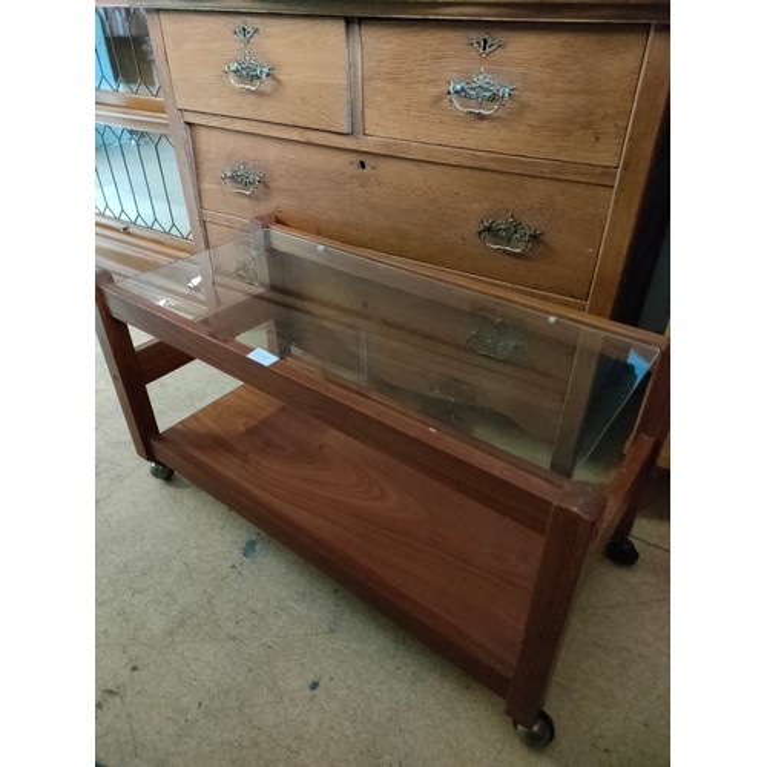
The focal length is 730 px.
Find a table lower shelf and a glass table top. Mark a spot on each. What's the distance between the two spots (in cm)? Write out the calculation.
Table lower shelf: pixel (368, 525), depth ≈ 105.1 cm
Glass table top: pixel (419, 344), depth ≈ 111.2 cm
Difference across the image ≈ 27.6 cm
Depth difference = 111.2 − 105.1 = 6.1 cm
Total distance = √(difference across the image² + depth difference²) = √(27.6² + 6.1²) = 28.3 cm
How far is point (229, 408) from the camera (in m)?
1.267
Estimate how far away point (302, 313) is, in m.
1.189
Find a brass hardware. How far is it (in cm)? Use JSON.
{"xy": [479, 94], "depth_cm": 95.5}
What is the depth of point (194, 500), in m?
1.208
